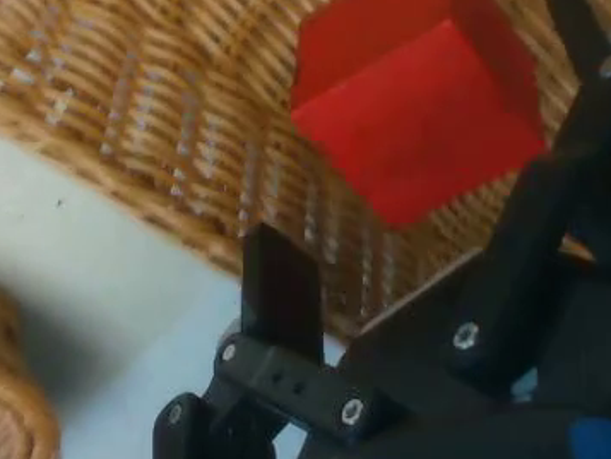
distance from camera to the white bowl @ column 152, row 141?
Not in this picture.
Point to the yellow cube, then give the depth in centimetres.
Yellow cube not found.
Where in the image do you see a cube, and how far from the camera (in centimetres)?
column 416, row 79, 26.6 cm
